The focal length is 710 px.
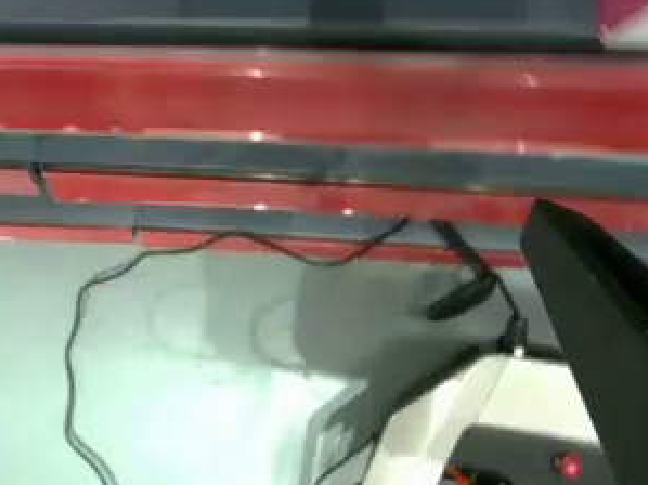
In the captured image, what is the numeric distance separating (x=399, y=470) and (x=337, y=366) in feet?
0.82

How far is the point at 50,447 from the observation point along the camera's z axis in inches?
43.76

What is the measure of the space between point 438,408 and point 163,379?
448 mm

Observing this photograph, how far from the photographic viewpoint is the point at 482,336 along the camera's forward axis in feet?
3.67

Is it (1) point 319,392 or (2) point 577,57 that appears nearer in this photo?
(2) point 577,57

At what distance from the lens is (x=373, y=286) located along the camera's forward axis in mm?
1107

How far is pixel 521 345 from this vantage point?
0.92 m

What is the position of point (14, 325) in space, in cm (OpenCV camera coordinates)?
(-50.7, 13.8, 109.0)

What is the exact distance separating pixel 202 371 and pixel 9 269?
13.96 inches

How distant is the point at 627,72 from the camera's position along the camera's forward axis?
0.739ft

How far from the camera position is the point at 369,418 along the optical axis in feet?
3.70

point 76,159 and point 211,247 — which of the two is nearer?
point 76,159

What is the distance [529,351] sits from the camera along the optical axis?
0.92 m

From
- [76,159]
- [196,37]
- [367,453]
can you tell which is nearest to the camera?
[196,37]

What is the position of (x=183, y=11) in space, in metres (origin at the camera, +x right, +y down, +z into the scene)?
(-0.045, -0.073, 0.221)

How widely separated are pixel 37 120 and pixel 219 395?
35.93 inches

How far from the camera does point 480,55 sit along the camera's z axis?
0.23 meters

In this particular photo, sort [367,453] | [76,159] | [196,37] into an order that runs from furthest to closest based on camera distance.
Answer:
[367,453] → [76,159] → [196,37]

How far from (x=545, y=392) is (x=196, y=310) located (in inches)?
20.05

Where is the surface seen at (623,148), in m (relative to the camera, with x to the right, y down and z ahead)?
(0.099, -0.032, 0.262)

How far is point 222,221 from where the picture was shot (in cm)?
106.3

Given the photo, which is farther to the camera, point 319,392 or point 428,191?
point 319,392

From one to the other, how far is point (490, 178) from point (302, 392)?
0.58 metres
